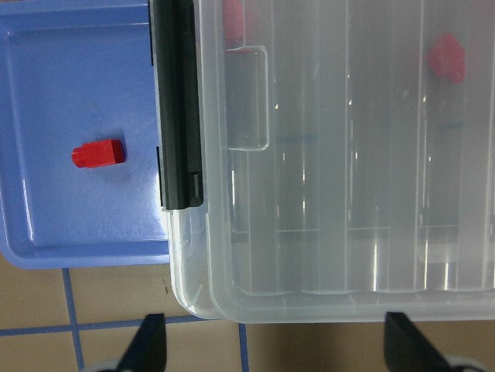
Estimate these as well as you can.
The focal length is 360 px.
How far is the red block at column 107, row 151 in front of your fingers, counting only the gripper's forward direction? 29.8 centimeters from the fingertips.
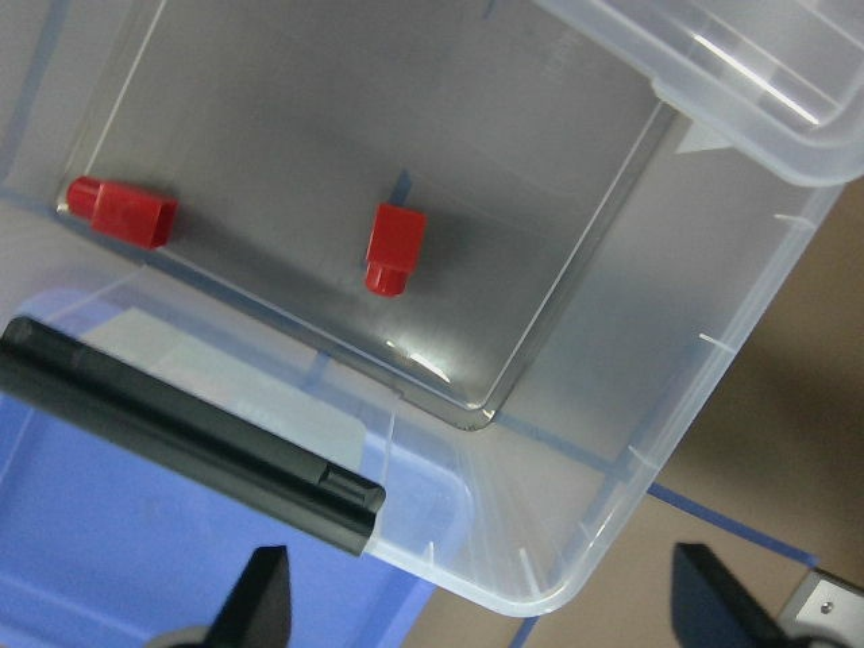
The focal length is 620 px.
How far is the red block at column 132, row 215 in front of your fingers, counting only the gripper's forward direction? 22.8 centimeters from the fingertips.
